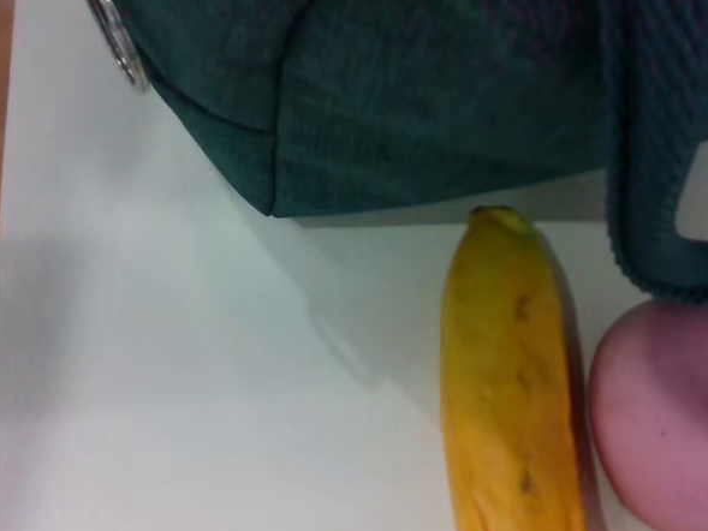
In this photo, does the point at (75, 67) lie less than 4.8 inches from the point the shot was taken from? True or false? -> false
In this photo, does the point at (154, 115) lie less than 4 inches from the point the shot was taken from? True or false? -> false
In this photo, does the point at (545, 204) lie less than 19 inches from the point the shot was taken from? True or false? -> true
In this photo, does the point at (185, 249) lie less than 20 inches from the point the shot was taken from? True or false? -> true
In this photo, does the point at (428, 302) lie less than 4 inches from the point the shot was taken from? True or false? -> false
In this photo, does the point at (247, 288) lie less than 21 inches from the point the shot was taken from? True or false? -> true
